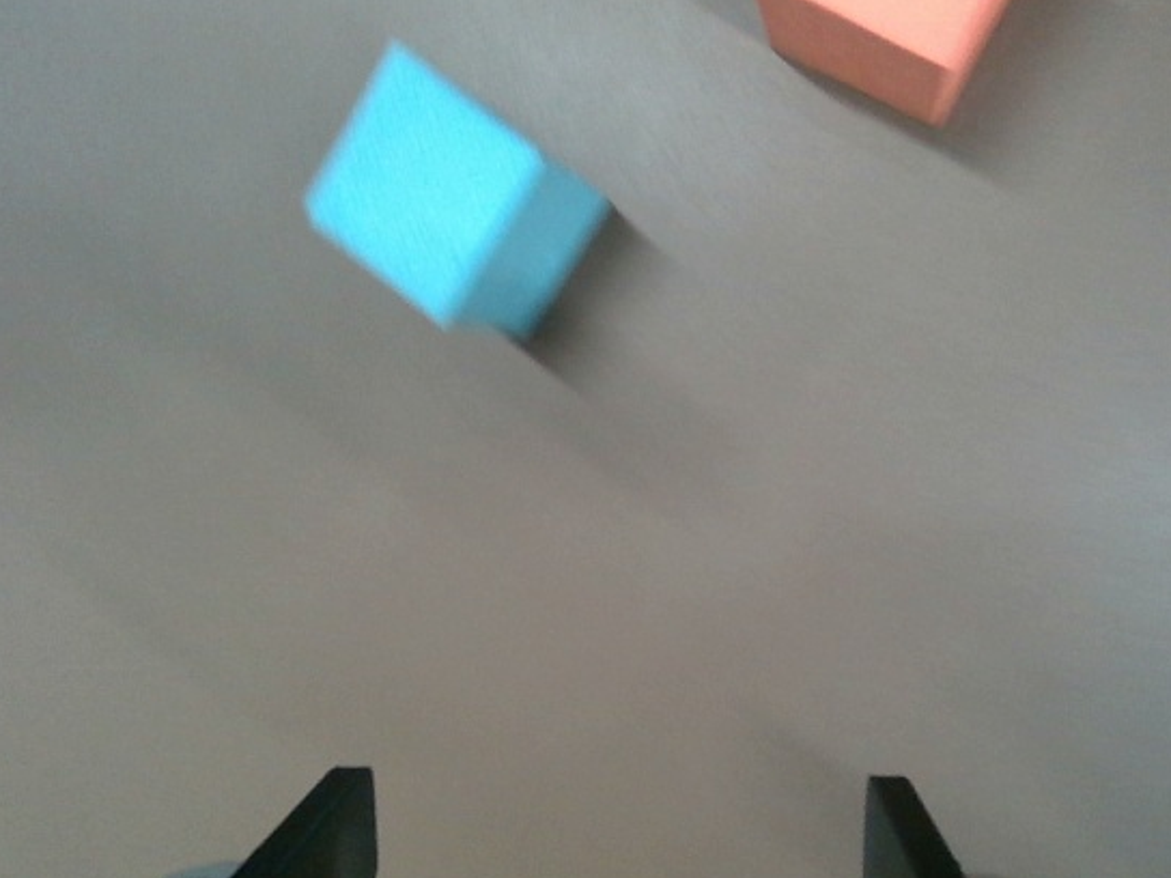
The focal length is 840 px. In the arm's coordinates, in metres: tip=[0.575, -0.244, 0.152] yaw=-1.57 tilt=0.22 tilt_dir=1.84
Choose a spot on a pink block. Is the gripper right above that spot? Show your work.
Pink block: pixel (905, 41)
Spot straight below the gripper: (732, 608)
Offset right in the picture ~ 0.055 m
Offset up in the picture ~ 0.172 m
Picture right, in the arm's axes = (cos(yaw), sin(yaw)) = (cos(-1.57), sin(-1.57)) = (0.001, -1.000)
Picture up, in the arm's axes = (-sin(yaw), cos(yaw)) = (1.000, 0.001)
Move = offset right * picture right + offset up * picture up = 0.055 * (0.001, -1.000) + 0.172 * (1.000, 0.001) = (0.172, -0.055) m
Goal = tip + move = (0.575, -0.244) + (0.172, -0.055) = (0.747, -0.299) m
Distance to move = sqrt(0.172**2 + (-0.055)**2) = 0.181 m
Lined up (within 0.02 m)? 0.181 >= 0.02, so no
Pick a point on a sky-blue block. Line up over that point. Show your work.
Sky-blue block: pixel (431, 192)
Spot straight below the gripper: (732, 608)
Offset right in the picture ~ -0.080 m
Offset up in the picture ~ 0.143 m
Picture right, in the arm's axes = (cos(yaw), sin(yaw)) = (cos(-1.57), sin(-1.57)) = (0.001, -1.000)
Picture up, in the arm's axes = (-sin(yaw), cos(yaw)) = (1.000, 0.001)
Move = offset right * picture right + offset up * picture up = -0.080 * (0.001, -1.000) + 0.143 * (1.000, 0.001) = (0.143, 0.080) m
Goal = tip + move = (0.575, -0.244) + (0.143, 0.080) = (0.718, -0.164) m
Distance to move = sqrt(0.143**2 + 0.080**2) = 0.164 m
Lined up to begin with (within 0.02 m)? 0.164 >= 0.02, so no
